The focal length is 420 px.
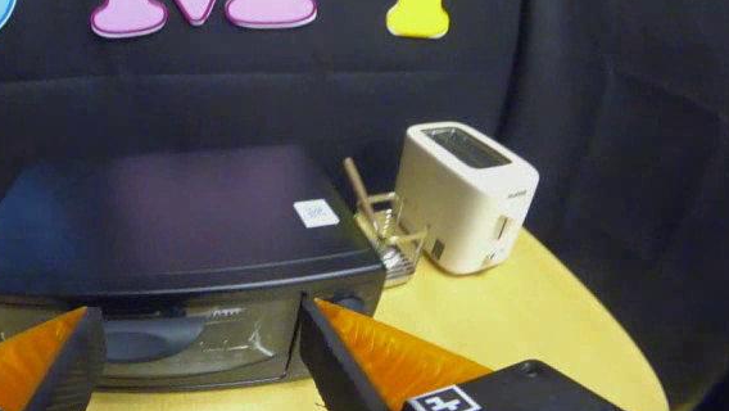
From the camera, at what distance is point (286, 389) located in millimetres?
365

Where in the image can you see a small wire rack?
(392, 238)

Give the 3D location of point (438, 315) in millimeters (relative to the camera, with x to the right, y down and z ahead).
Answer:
(98, 149, 491)

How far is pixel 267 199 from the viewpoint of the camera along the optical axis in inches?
13.51

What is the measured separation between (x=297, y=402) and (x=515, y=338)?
0.266 metres

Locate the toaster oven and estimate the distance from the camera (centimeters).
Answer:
(171, 242), 27.3 centimeters

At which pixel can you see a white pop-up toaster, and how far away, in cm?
[467, 193], 49.0 cm

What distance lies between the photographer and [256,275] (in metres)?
0.261

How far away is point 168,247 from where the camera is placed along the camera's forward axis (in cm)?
26.9

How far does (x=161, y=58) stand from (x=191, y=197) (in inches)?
14.16

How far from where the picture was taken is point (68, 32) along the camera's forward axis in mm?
446

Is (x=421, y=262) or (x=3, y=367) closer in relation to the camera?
(x=3, y=367)

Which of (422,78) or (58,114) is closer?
(58,114)

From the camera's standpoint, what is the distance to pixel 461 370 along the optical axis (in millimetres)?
109

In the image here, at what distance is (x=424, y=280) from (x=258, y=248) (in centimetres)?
31.3

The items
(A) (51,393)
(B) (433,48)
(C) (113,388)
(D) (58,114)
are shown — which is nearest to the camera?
(A) (51,393)

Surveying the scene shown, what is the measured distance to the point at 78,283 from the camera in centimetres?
21.6

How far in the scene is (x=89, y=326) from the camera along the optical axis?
11.7cm

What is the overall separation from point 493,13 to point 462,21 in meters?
0.097

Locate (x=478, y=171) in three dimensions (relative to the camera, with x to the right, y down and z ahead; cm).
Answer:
(14.0, -4.1, 50.0)
